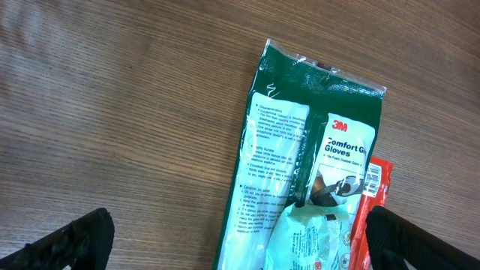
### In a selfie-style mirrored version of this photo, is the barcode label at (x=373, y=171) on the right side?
no

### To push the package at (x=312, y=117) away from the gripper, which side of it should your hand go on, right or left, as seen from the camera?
left

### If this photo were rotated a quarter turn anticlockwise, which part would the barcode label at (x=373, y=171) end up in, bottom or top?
top

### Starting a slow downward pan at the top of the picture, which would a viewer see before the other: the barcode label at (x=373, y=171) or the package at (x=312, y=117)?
the package

